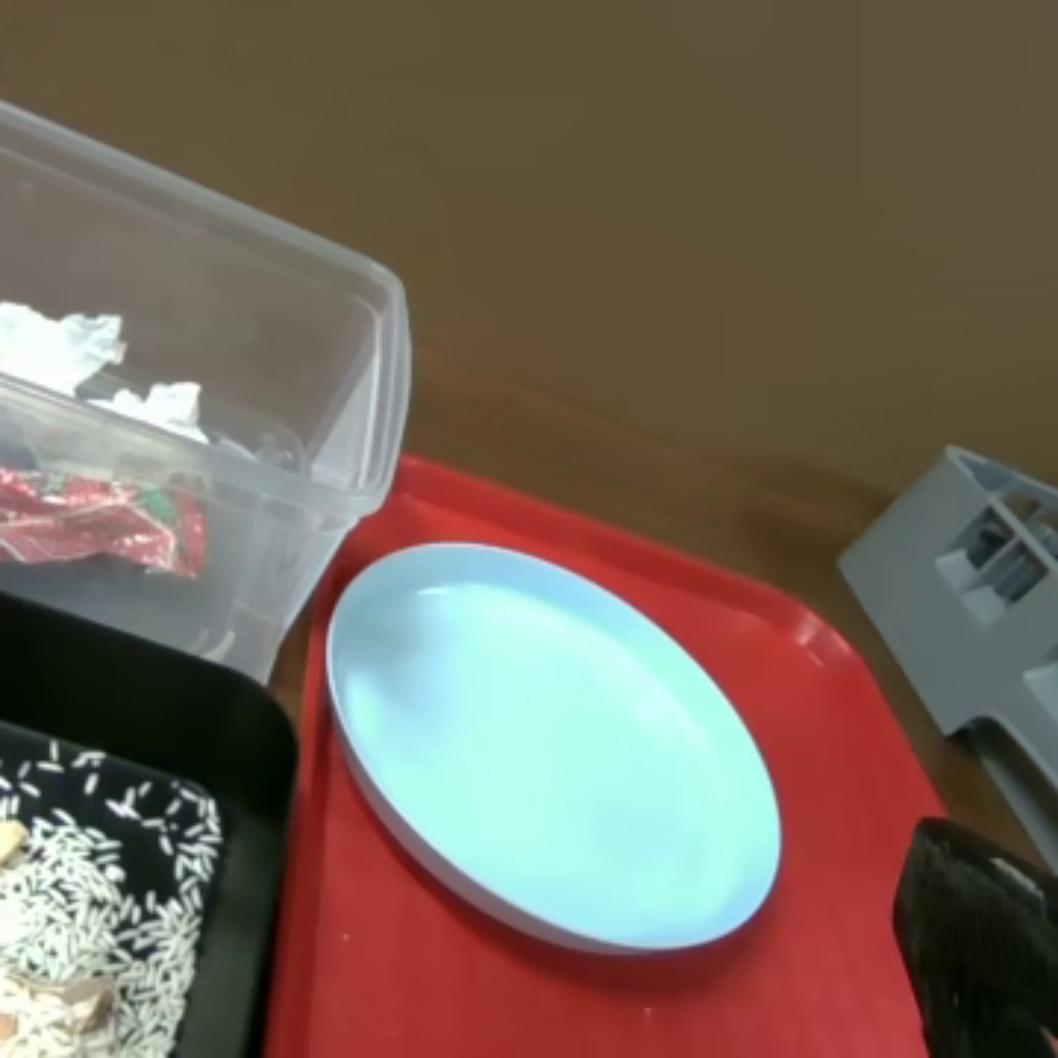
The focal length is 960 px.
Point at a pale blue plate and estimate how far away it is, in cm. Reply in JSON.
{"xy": [553, 759], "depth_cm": 36.2}
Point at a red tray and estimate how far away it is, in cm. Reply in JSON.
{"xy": [404, 974], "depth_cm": 26.8}
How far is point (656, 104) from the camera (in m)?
0.532
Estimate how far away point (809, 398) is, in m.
0.645
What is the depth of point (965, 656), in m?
0.516
